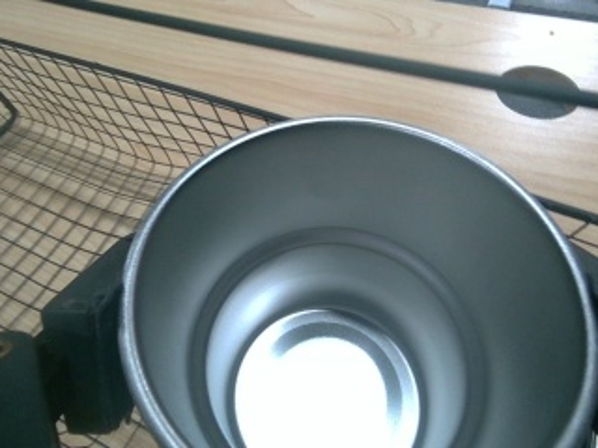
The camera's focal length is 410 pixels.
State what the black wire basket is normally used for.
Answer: It is normally used for holding or storing items.
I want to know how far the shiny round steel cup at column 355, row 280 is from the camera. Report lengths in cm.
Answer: 11.2 cm
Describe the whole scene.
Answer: A shiny metal cup, seen from above and with nothing visible inside, fills much of the view, with dark gripper parts at its sides. Behind it are a black wire mesh basket and a light wood-grain surface with a dark round hole in it.
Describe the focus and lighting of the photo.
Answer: The photo is slightly soft and grainy, with a bright, washed-out glare in the lower middle.
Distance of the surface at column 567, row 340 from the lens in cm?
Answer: 6.9 cm
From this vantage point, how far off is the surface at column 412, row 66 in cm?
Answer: 10.2 cm
